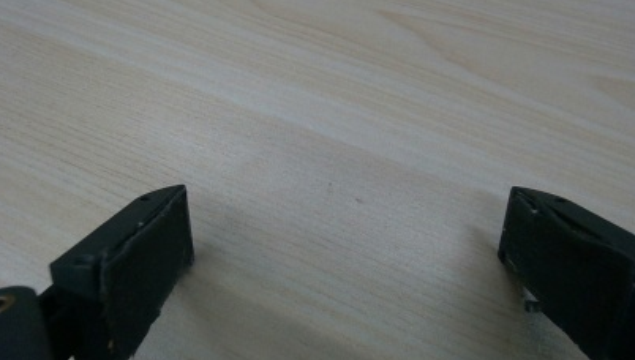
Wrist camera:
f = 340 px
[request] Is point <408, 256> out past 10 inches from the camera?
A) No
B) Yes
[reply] A) No
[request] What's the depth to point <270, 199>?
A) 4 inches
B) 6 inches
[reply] A) 4 inches
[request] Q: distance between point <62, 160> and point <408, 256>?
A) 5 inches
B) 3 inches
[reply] A) 5 inches
